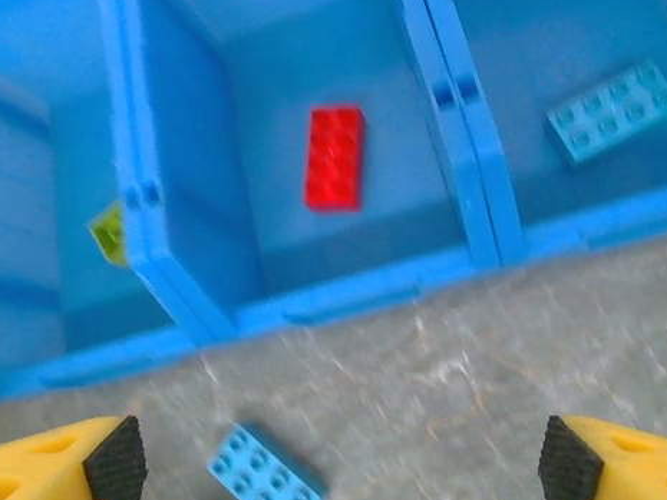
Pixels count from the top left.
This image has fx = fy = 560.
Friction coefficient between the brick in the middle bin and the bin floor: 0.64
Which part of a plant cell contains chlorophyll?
The chloroplasts
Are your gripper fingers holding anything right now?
No, there is nothing held between your gripper fingers.
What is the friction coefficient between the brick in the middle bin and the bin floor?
The friction coefficient is 0.64.
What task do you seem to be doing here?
You seem to be sorting toy bricks into blue bins by colour.
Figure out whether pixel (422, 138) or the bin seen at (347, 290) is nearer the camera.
bin seen at (347, 290)
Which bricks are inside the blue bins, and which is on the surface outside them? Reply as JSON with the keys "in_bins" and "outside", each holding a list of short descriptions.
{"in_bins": ["green brick", "red brick", "light blue brick"], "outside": ["light blue brick"]}
